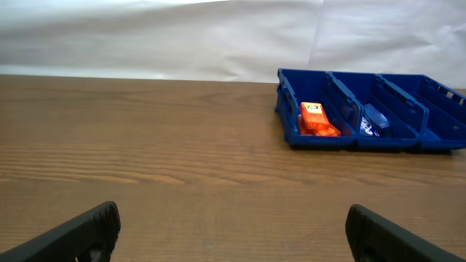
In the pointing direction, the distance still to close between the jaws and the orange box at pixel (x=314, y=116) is 290 mm.
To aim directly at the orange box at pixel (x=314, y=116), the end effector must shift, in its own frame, down.
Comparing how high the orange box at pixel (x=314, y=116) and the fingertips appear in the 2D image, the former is higher.
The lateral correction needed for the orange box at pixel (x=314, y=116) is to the right.
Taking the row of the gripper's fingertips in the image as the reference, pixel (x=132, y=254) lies below it.
